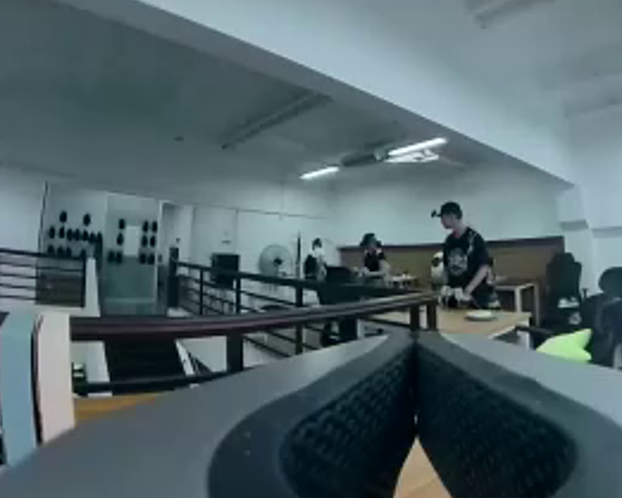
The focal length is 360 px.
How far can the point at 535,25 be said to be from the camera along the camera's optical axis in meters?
2.503

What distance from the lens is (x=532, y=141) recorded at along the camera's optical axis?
3079mm

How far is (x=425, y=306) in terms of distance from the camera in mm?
2167

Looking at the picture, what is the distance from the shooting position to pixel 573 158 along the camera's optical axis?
3845mm

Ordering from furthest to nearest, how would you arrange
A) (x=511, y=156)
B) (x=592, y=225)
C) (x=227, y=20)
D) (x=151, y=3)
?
(x=592, y=225)
(x=511, y=156)
(x=227, y=20)
(x=151, y=3)

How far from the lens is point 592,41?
8.328 feet

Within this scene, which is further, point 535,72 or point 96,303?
point 96,303

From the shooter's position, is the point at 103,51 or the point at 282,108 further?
the point at 282,108

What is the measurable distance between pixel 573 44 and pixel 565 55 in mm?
231

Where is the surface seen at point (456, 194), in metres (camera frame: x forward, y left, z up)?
(5.213, -2.228, 0.799)

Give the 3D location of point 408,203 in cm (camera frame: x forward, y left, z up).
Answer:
(577.1, -159.4, 71.9)

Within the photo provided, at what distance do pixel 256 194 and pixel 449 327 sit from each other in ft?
15.264

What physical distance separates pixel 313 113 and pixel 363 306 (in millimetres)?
3754

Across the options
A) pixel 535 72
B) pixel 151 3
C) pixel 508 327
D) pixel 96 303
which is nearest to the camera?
pixel 151 3

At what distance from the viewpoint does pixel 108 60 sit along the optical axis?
11.843 feet

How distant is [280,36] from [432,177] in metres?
4.521

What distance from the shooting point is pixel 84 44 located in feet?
10.706

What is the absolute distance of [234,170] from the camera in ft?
19.999

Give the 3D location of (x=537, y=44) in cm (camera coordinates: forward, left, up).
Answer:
(277.8, -227.6, 205.8)

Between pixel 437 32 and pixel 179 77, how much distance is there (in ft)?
10.182

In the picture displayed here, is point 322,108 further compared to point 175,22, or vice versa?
point 322,108

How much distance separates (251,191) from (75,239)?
2947mm

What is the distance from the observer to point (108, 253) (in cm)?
589.9
